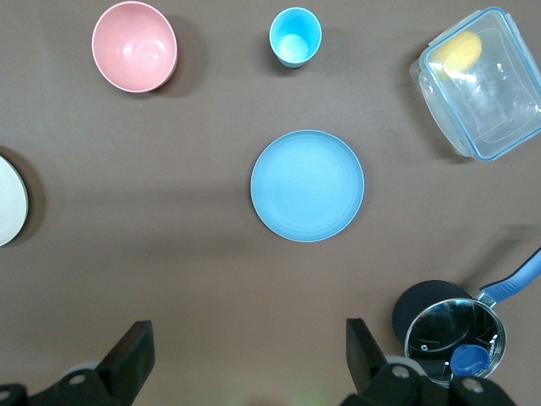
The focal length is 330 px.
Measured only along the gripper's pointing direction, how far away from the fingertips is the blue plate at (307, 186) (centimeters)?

About 43.3 centimeters, forward only.

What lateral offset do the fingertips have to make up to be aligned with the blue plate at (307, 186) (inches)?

3.0 inches to the right, more or less.

